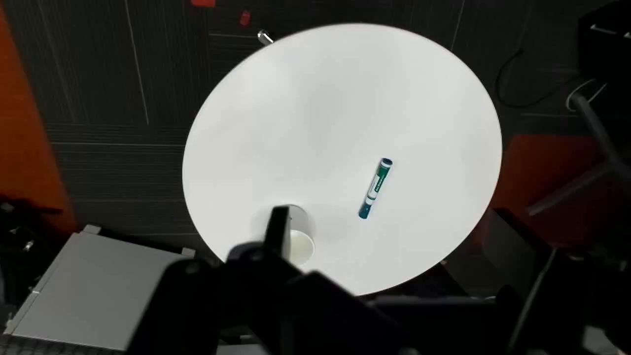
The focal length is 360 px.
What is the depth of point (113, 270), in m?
1.401
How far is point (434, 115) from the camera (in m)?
0.623
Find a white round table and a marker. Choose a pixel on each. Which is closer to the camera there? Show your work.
White round table: at (334, 94), depth ≈ 58.5 cm
Marker: at (376, 188), depth ≈ 68.2 cm
Depths: 58.5 < 68.2
Closer: white round table
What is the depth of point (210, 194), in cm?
66.3
